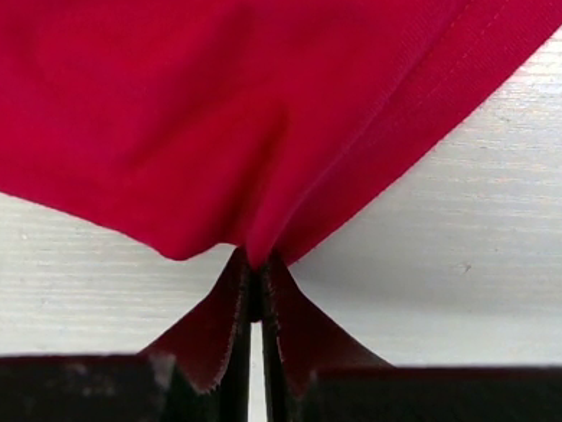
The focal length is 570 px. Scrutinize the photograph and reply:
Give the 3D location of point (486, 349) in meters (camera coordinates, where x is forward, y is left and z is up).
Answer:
(0.159, -0.056, -0.038)

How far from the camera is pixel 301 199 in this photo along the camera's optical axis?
0.134 meters

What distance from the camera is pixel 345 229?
0.144 metres

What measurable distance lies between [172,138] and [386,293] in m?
0.069

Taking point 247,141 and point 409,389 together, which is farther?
point 247,141

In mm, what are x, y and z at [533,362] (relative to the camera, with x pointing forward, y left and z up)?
(160, -70, -42)

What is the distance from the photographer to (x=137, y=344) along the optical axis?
0.174 meters

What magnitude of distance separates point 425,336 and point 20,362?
0.457 ft

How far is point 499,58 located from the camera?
0.381ft

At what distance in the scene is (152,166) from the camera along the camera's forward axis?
13.6cm

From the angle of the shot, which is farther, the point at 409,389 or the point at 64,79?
the point at 64,79

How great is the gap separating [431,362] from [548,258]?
45 millimetres

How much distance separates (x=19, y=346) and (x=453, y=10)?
0.160 metres

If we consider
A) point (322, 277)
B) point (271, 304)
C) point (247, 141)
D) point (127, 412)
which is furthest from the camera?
point (322, 277)

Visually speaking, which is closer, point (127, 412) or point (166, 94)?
point (127, 412)

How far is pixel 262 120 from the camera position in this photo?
12.5cm

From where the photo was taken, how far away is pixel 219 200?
5.36 inches

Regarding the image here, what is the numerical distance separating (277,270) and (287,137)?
0.100ft

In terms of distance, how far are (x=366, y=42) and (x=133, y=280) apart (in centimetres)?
9.3

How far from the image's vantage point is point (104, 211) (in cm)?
14.4

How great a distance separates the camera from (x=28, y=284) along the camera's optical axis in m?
0.166

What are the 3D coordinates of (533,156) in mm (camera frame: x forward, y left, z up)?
(128, -57, 12)

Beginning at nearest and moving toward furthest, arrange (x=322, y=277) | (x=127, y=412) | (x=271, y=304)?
(x=127, y=412) → (x=271, y=304) → (x=322, y=277)
